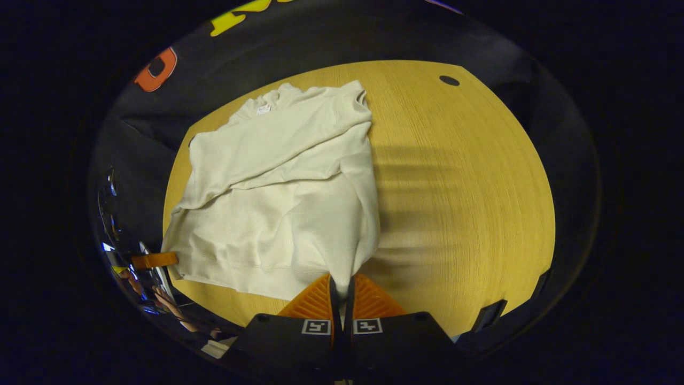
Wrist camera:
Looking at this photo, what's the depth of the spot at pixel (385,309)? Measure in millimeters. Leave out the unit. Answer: 81
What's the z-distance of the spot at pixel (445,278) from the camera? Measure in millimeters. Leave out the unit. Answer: 178
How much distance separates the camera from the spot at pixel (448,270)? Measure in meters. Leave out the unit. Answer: 0.181
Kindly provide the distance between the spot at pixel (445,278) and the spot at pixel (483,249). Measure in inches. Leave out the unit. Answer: 3.0
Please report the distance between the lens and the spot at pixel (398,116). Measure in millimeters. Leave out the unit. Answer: 267
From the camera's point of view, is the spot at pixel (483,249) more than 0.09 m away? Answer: yes
